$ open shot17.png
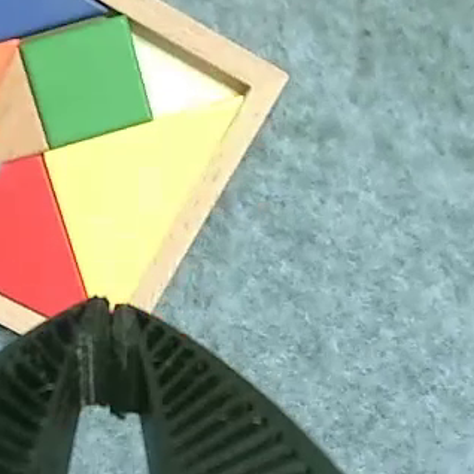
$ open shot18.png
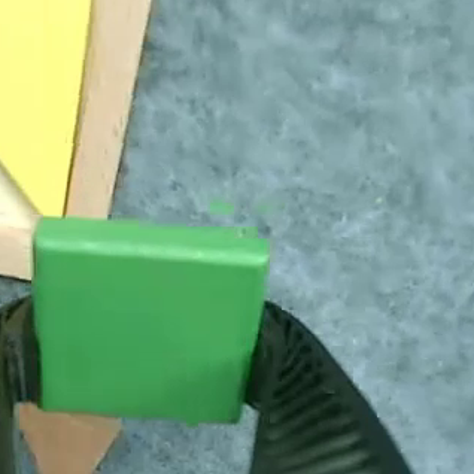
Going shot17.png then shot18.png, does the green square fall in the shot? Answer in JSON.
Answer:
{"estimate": "yes"}
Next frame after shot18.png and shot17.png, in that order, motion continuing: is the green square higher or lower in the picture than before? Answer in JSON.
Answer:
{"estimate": "higher"}
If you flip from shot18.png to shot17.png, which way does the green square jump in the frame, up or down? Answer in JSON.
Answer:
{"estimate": "up"}
